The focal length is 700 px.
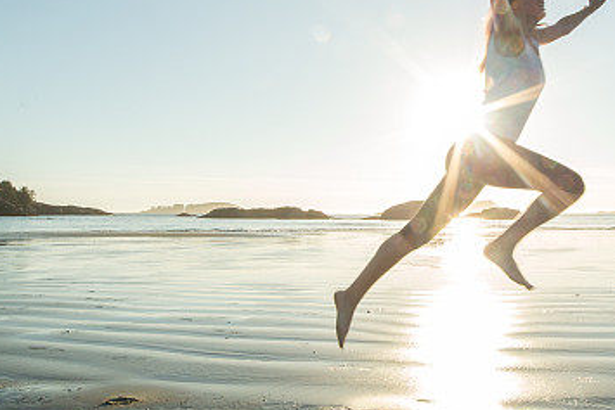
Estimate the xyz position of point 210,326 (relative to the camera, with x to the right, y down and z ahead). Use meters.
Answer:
(-1.01, 1.35, 8.39)

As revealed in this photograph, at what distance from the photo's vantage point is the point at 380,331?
7624 mm

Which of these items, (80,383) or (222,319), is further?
(222,319)

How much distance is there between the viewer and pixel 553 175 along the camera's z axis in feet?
14.7

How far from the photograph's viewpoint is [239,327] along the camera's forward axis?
818cm

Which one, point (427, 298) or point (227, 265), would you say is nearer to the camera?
point (427, 298)

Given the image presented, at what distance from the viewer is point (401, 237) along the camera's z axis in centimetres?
490

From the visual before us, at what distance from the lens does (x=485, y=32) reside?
4722mm

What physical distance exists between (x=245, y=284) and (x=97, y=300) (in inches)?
103

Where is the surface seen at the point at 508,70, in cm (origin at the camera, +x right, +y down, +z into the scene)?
(138, -93, 460)

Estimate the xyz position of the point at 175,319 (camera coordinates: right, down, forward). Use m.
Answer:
(-1.48, 1.35, 9.02)

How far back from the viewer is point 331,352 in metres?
6.60

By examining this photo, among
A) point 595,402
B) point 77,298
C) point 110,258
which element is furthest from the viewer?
point 110,258

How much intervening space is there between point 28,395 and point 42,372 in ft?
2.53

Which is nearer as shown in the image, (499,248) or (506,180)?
(506,180)

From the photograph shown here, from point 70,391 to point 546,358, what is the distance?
3.68m

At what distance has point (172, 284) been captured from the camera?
519 inches

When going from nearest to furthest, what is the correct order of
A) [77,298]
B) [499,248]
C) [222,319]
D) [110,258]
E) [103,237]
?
[499,248] < [222,319] < [77,298] < [110,258] < [103,237]

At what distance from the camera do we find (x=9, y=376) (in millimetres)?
6232

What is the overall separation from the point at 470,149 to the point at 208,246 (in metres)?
22.9

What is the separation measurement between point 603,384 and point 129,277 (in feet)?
36.9

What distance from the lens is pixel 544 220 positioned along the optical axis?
4920 millimetres

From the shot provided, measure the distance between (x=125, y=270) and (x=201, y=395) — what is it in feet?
37.8
